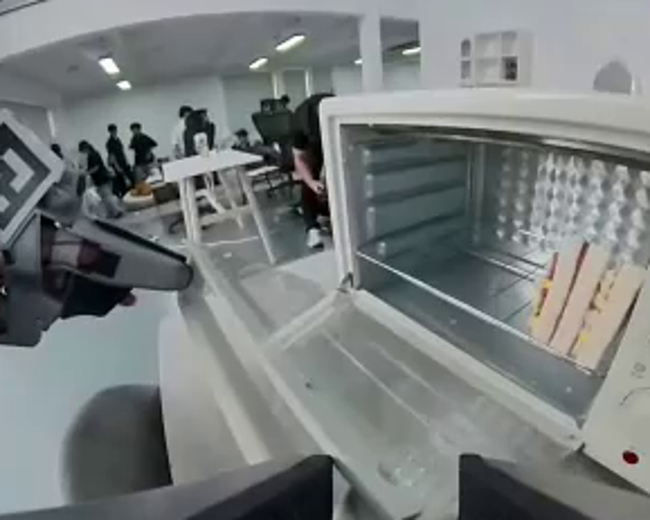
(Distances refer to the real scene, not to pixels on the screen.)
point (403, 318) / point (500, 147) distance: 30.1 centimeters
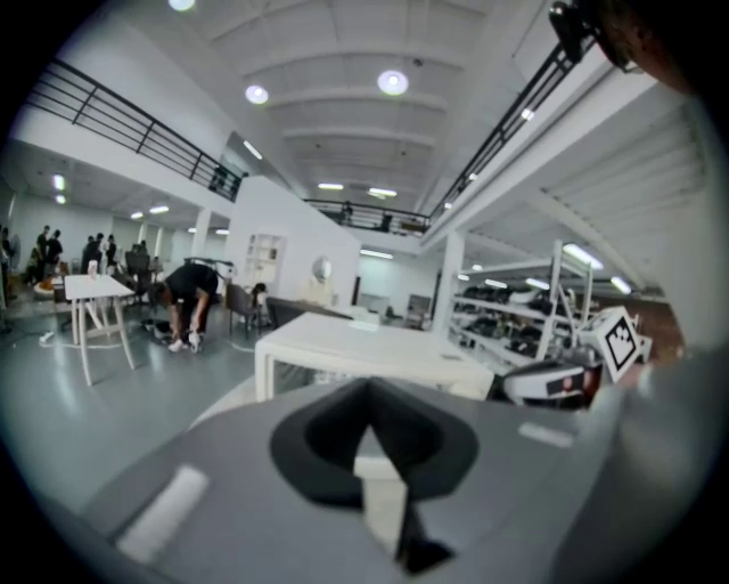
point (221, 324) / point (363, 286) distance: 395.3 centimeters
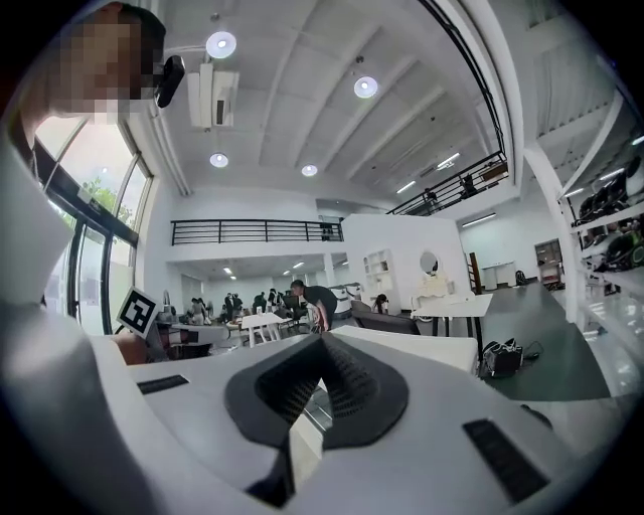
point (221, 287) / point (227, 275) distance: 58.2 centimeters
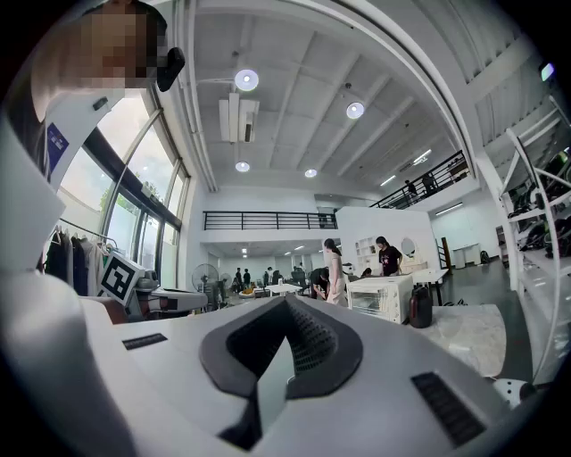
point (242, 214) / point (370, 226) distance: 488.7 centimeters
